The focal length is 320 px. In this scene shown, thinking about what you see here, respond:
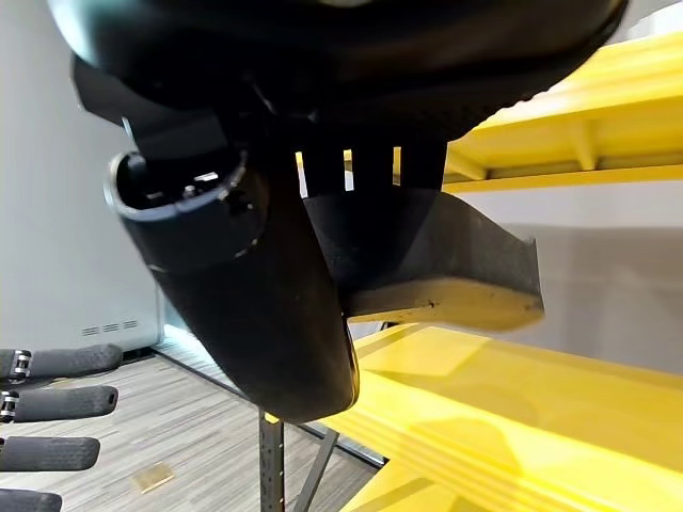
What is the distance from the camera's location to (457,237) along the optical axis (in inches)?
4.28

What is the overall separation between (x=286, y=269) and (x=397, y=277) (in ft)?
0.130

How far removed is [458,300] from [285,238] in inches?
2.97

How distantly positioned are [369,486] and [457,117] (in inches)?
16.43

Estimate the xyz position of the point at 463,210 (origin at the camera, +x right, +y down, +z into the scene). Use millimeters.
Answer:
(46, -20, 117)

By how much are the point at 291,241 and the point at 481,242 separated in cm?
8.1

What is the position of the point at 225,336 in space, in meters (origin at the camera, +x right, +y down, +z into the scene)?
(-0.026, 0.016, 0.073)

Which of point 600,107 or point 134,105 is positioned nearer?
point 134,105

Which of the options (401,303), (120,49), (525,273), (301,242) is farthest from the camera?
(525,273)

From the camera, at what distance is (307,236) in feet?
0.239

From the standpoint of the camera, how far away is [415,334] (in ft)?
1.977

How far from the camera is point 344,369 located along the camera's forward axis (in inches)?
3.71

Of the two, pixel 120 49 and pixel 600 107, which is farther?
pixel 600 107

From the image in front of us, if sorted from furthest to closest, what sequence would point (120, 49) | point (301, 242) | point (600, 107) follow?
point (600, 107), point (301, 242), point (120, 49)

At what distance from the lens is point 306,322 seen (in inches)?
2.98

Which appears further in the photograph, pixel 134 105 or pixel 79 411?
pixel 79 411

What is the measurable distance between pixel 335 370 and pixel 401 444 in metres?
0.261

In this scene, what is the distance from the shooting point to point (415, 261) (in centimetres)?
9.7

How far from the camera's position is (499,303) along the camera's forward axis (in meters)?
0.132

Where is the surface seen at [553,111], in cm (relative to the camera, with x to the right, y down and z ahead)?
(16.4, -11.7, 24.5)

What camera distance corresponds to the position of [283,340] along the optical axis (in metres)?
0.076

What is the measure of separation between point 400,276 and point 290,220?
0.042 m

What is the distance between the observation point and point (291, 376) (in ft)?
0.273
